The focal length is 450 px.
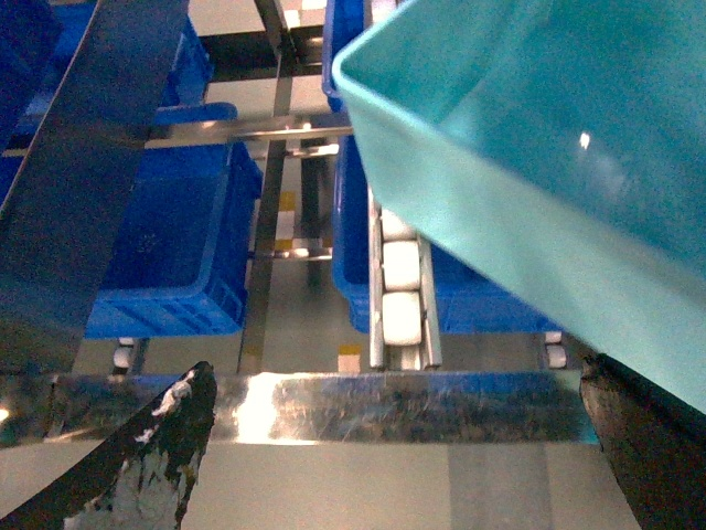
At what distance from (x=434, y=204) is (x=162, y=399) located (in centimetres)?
19.1

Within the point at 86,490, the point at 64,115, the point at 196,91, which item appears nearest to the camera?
the point at 86,490

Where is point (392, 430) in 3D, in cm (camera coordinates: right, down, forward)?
(1.6, 8.0, 22.9)

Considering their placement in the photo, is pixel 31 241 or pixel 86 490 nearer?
pixel 86 490

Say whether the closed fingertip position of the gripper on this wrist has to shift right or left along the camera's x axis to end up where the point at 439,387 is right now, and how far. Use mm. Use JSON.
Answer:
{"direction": "right", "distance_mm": 32}

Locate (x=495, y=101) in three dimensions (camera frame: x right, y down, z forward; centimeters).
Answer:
(10.4, -13.4, 34.4)

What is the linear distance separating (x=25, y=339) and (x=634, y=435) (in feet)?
0.99

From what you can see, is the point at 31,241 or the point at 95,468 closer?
the point at 95,468

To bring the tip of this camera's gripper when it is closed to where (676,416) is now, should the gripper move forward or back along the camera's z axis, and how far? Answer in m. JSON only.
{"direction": "back", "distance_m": 0.026}

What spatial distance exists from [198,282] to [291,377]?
339 mm

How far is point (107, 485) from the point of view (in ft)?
0.21

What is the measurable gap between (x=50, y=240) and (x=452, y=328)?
1.587ft

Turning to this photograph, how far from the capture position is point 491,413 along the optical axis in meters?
0.23

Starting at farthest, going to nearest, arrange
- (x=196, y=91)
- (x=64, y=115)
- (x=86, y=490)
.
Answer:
1. (x=196, y=91)
2. (x=64, y=115)
3. (x=86, y=490)

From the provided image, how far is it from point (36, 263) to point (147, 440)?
0.26 meters

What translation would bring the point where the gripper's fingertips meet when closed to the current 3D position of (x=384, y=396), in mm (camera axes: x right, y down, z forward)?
(3, 42, 135)

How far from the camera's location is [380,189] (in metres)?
0.28

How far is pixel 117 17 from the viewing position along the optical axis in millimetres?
366

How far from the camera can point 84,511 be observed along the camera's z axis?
6.0cm

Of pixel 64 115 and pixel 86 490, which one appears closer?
pixel 86 490

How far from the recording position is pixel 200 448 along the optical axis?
88 millimetres

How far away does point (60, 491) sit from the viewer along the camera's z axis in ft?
0.21

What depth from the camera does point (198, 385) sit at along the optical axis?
87 millimetres

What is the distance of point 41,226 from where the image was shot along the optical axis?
274mm

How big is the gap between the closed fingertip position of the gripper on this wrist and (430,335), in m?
0.16

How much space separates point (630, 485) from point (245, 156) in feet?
2.31

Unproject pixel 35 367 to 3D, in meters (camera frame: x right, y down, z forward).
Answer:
(-0.191, 0.054, 0.261)
